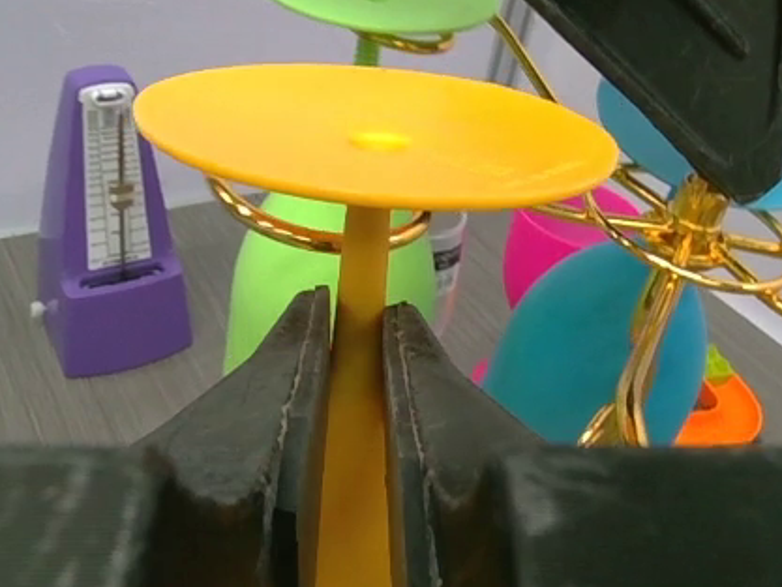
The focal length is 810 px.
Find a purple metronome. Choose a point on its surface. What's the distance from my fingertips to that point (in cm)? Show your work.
Where the fingertips would meet: at (355, 317), depth ≈ 14.9 cm
Purple metronome: at (111, 306), depth ≈ 54.5 cm
Ahead = object depth − fingertip depth = 54.5 − 14.9 = 39.6 cm
Right of the fingertips ≈ -17.2 cm
Down from the fingertips ≈ 3.8 cm
Total distance = √(ahead² + right² + down²) = √(39.6² + (-17.2)² + 3.8²) = 43.3 cm
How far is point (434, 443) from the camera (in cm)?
8.1
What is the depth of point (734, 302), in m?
0.75
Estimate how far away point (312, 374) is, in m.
0.10
